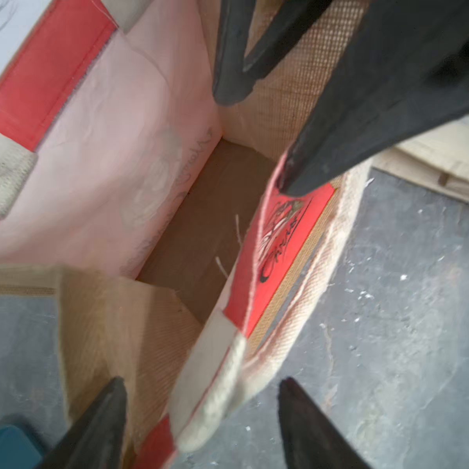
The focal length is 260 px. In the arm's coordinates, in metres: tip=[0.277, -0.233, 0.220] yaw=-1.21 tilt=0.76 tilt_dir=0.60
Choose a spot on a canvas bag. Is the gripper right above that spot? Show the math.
Canvas bag: at (64, 173)
Spot straight below the gripper: (247, 336)
Offset right in the image ≈ -0.099 m
Offset up in the image ≈ 0.106 m
Image right, in the arm's axes = (cos(yaw), sin(yaw)) = (cos(-1.21), sin(-1.21)) = (0.353, -0.936)
Image up, in the arm's axes = (-sin(yaw), cos(yaw)) = (0.936, 0.353)
Move = offset right × image right + offset up × image up = -0.099 × (0.353, -0.936) + 0.106 × (0.936, 0.353) = (0.064, 0.130) m
Target = tip + move = (0.277, -0.233) + (0.064, 0.130) = (0.341, -0.103) m
Distance to move = √(0.064² + 0.130²) = 0.145 m
Lined up (within 0.02 m)? 0.145 ≥ 0.02, so no
